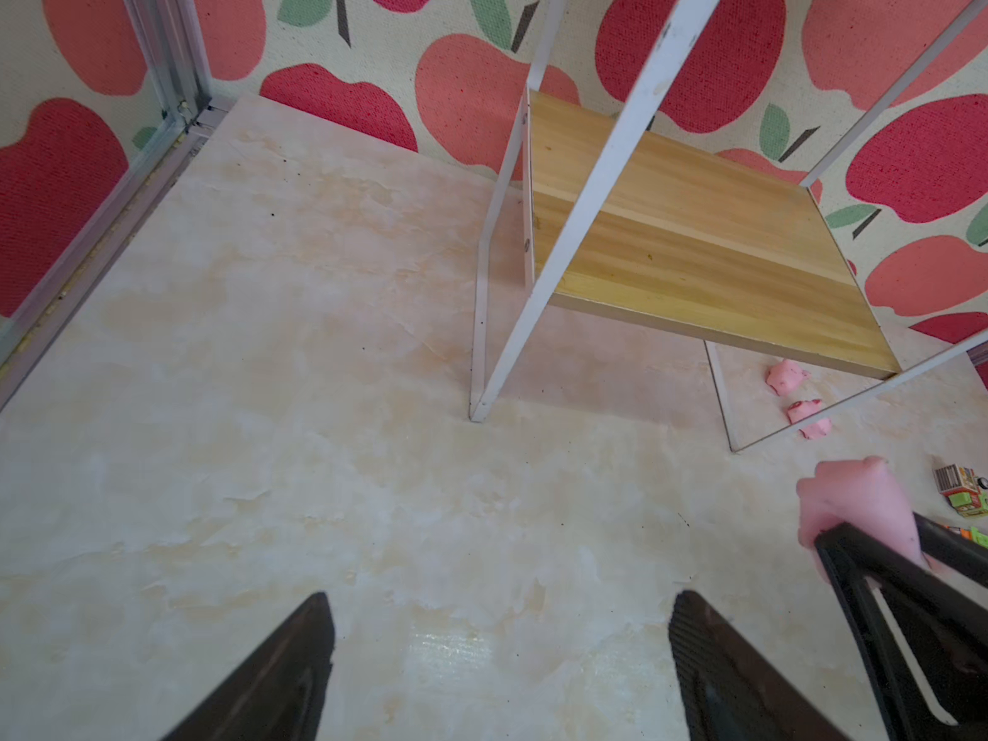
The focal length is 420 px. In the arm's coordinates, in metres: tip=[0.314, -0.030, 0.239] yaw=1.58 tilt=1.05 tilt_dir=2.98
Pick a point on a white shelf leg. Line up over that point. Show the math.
White shelf leg: at (633, 124)
Going straight down, the gripper lands at: (404, 640)
Gap right in the picture ≈ 0.046 m
Gap up in the picture ≈ 0.154 m
Picture right, in the arm's axes = (cos(yaw), sin(yaw)) = (cos(1.58), sin(1.58)) = (-0.009, 1.000)
Picture up, in the arm's axes = (-sin(yaw), cos(yaw)) = (-1.000, -0.009)
Move = gap right × picture right + gap up × picture up = 0.046 × (-0.009, 1.000) + 0.154 × (-1.000, -0.009) = (-0.154, 0.045) m
Goal = tip + move = (0.314, -0.030) + (-0.154, 0.045) = (0.160, 0.015) m
Distance to move = √((-0.154)² + 0.045²) = 0.160 m
Lined up to begin with (within 0.02 m)? 0.160 ≥ 0.02, so no
